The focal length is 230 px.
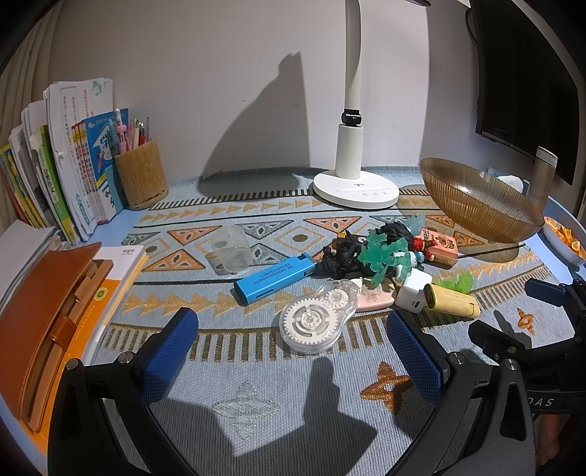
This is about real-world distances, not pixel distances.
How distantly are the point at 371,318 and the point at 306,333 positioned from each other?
0.062m

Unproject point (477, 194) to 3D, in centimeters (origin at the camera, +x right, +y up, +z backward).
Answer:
(42.3, 11.4, -36.8)

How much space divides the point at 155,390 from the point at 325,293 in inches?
5.60

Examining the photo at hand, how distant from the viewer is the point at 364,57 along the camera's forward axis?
1.039ft

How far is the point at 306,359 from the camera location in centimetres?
14.9

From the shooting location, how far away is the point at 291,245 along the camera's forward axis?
0.864 feet

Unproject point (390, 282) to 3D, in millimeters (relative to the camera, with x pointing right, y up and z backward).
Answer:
(92, -35, -191)

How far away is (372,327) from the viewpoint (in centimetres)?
16.9

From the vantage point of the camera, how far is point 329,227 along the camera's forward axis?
0.966 ft

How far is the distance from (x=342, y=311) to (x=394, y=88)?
465mm

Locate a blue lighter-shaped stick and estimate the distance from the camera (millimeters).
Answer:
(273, 280), 201 millimeters

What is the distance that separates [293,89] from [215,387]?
1.530 feet

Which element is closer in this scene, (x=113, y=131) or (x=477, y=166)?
(x=113, y=131)

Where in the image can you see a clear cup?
(231, 249)

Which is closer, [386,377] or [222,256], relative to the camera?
[386,377]

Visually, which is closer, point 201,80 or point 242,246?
point 242,246

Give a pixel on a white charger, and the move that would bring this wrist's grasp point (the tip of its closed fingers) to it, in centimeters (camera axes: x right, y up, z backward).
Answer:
[412,295], offset (10.3, -0.8, -3.7)

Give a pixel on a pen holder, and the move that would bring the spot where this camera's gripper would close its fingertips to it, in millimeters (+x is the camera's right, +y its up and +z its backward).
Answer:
[141, 179], offset (-277, 155, -210)

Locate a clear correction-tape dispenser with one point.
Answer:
(317, 319)

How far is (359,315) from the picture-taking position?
0.180m

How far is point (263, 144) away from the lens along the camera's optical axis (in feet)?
1.394

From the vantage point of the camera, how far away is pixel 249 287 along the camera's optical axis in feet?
0.635
